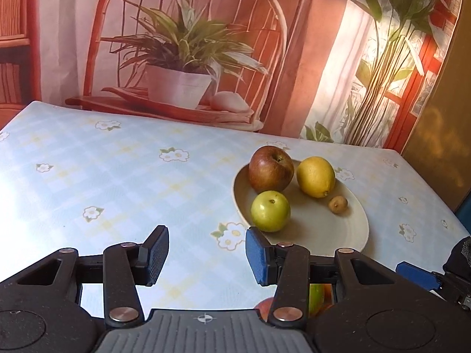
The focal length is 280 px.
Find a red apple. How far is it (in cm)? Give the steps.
Position in the image: (270, 167)
Edge pixels: (248, 170), (293, 167)
Apparent size = sqrt((293 - 248)^2 + (170 - 167)^2) = 45 px
Real size ≈ 6.0 cm
Depth = focal length * real size / apparent size = 280 * 6.0 / 45 = 37.3 cm
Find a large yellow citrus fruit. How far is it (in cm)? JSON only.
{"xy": [315, 175], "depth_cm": 36.1}
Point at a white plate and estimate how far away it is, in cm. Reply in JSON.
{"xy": [321, 231], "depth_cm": 33.4}
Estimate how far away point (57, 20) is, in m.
0.457
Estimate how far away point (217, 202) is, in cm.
35.2
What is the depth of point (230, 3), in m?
0.474
